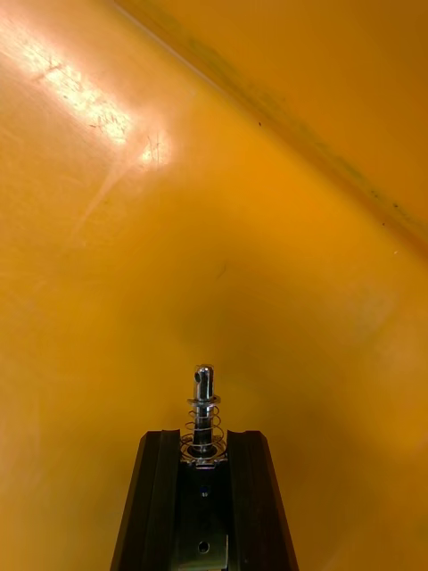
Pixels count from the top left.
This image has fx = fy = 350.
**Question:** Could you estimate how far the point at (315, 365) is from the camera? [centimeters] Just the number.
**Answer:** 12.5

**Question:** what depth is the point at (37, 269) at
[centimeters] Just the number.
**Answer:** 10.8

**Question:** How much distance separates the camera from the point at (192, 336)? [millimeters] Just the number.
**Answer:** 118

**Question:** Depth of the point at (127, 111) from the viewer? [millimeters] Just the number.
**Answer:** 104

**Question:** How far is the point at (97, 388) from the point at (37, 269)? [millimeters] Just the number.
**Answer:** 43

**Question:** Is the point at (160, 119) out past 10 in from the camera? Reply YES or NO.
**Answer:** NO

